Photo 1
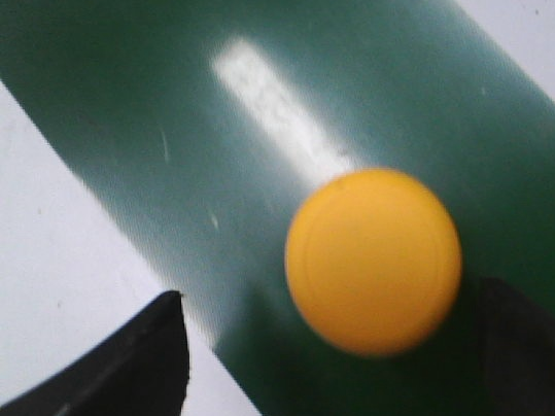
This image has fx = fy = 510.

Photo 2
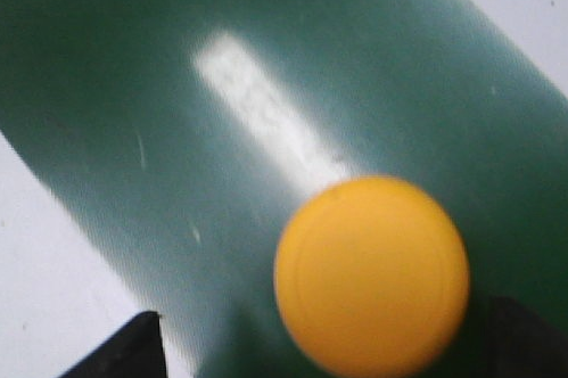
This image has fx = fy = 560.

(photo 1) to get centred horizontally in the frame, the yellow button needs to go left.
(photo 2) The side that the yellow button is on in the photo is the right.
